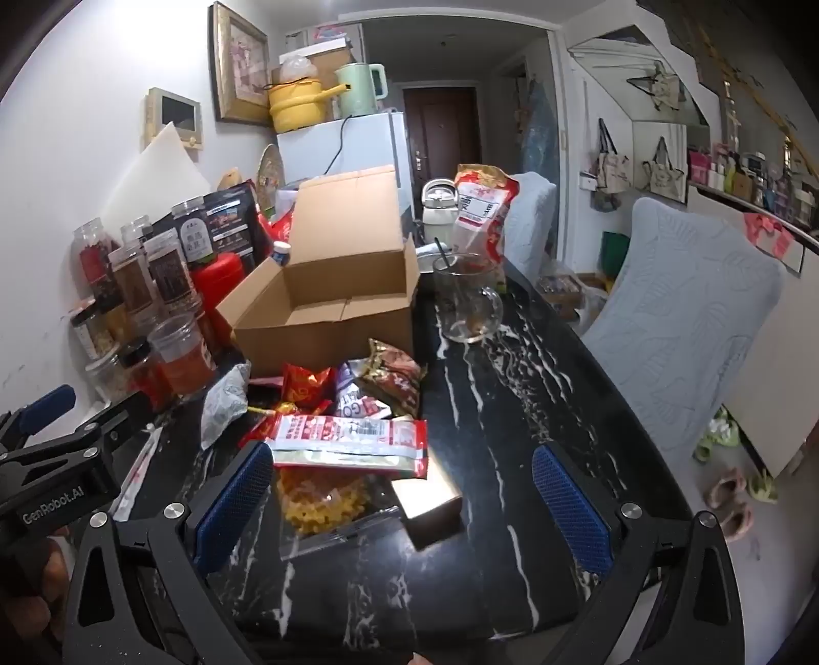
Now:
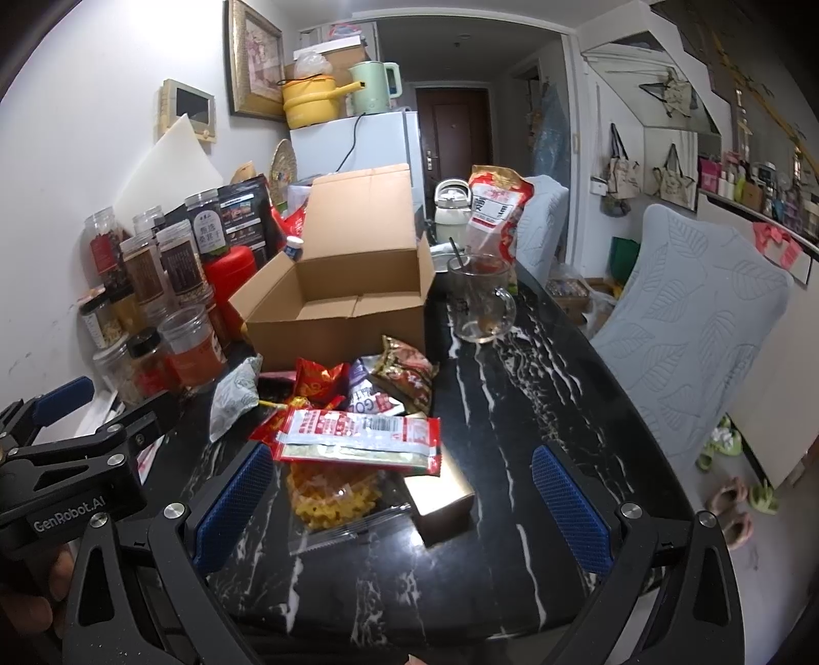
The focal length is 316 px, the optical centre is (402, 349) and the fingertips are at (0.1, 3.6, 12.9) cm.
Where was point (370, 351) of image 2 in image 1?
[357, 355]
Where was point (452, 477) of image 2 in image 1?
[441, 479]
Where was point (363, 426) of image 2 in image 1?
[349, 430]
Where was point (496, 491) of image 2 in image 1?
[486, 493]
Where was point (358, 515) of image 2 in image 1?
[347, 519]
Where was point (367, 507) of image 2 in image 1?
[356, 511]
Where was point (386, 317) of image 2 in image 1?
[373, 320]
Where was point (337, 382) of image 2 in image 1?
[324, 387]
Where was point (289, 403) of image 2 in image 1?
[277, 409]
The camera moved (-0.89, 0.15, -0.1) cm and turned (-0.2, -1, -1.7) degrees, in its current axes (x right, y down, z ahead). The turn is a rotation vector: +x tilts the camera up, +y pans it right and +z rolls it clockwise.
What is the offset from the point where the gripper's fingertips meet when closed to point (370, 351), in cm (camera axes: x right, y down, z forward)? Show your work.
Same point in image 1: (357, 355)
Lens distortion: small
Corrected for the turn = (357, 355) rotated by (0.2, 1, 1.7) degrees = (362, 353)
Disparity in x = 362 - 370 = -8 px, too small to triangulate
Depth by eye ~ 39.4 cm
Right of the camera = (x - centre x) * depth / focal length = (370 - 402) * 39.4 / 316 = -4.0 cm
Down from the camera = (y - centre y) * depth / focal length = (351 - 349) * 39.4 / 316 = 0.2 cm
Offset = (right, down, depth) - fingertips = (-4.0, 0.2, 39.4) - (0.1, 3.6, 12.9) = (-4.1, -3.4, 26.5) cm
Would closing now pinch that exact spot? no
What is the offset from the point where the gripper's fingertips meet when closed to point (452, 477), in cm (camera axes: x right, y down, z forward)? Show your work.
Same point in image 1: (441, 479)
Lens distortion: too large to triangulate
Depth by eye ~ 22.9 cm
Right of the camera ~ 3.9 cm
Down from the camera ~ 9.9 cm
Offset = (right, down, depth) - fingertips = (3.9, 9.9, 22.9) - (0.1, 3.6, 12.9) = (3.8, 6.3, 10.0) cm
Would closing now pinch that exact spot? no
